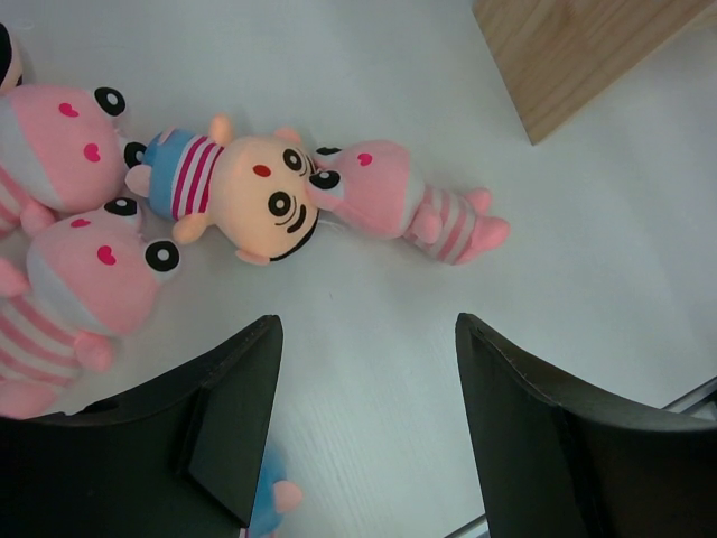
> Within the frame, could more equal-width items be lined up side by side to the left of the pink striped toy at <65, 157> than to its right?
A) yes
B) no
B
> Would tapping the pink-striped shirt at <36, 341> from the right move it closer to the middle of the image?
A) no
B) yes
A
